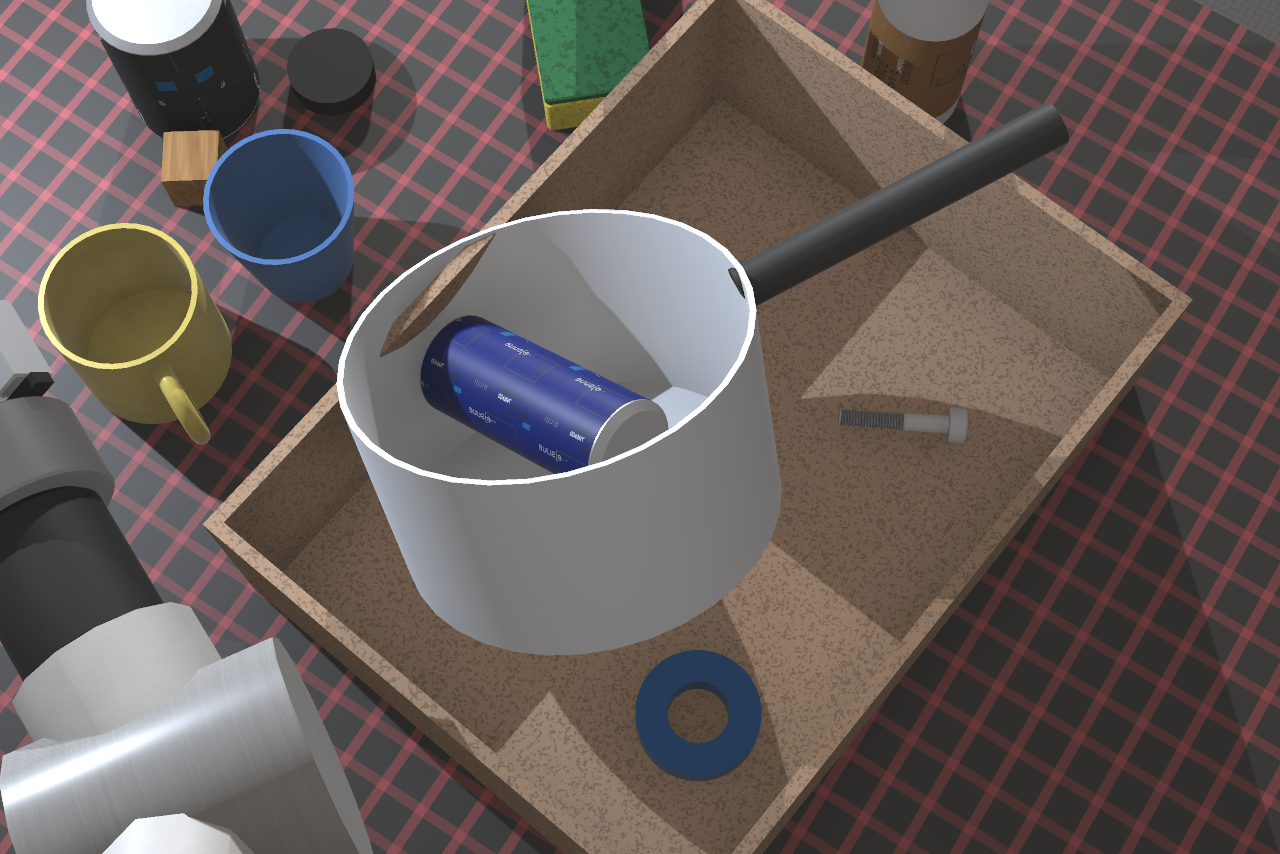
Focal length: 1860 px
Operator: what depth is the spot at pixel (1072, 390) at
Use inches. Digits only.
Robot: 40.8
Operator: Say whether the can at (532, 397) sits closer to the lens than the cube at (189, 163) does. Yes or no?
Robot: yes
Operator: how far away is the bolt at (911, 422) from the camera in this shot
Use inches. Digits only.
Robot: 40.0
